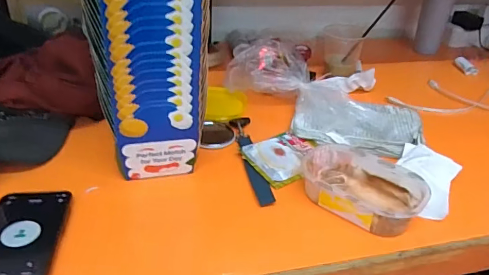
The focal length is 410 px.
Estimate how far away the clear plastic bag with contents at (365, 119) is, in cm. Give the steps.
Edges: (294, 107), (423, 139)
Physical size ≈ 21.9 cm
Apparent size = √((423 − 294)² + (139 − 107)²) = 133 px
Distance from the camera = focal length × physical size / apparent size = 410 × 21.9 / 133 = 67.5 cm
